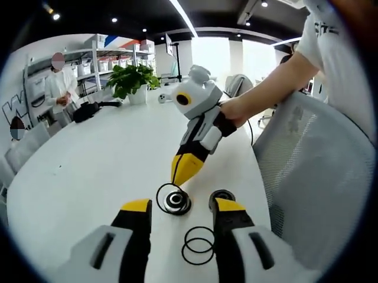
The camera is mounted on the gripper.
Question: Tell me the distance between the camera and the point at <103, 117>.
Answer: approx. 62.0 cm

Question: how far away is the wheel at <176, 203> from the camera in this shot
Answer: approx. 17.2 cm

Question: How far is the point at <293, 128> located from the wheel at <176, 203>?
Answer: approx. 28.6 cm

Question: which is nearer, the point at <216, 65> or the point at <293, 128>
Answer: the point at <293, 128>

